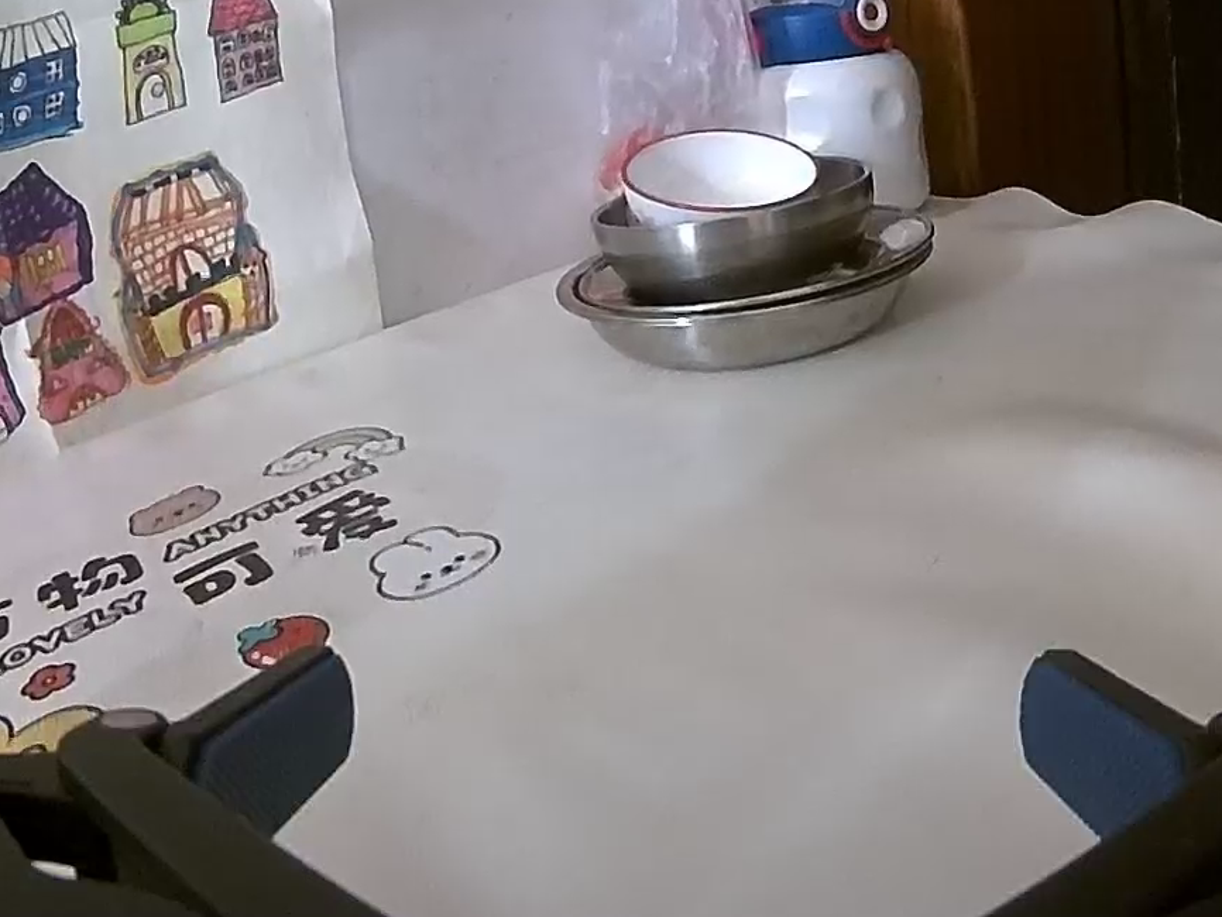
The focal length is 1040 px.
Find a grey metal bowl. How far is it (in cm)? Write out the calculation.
Pixel: (772, 249)
Endpoints: (608, 261), (870, 211)
Size in the image = √((870 − 608)² + (261 − 211)²) = 267 px
Real size ≈ 11.4 cm
Depth = focal length × real size / size in the image = 1040 × 11.4 / 267 = 44.4 cm
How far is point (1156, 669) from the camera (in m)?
0.215
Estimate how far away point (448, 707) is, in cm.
24.4
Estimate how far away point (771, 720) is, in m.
0.225
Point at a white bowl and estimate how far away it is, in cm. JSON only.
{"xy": [678, 178], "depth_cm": 46.2}
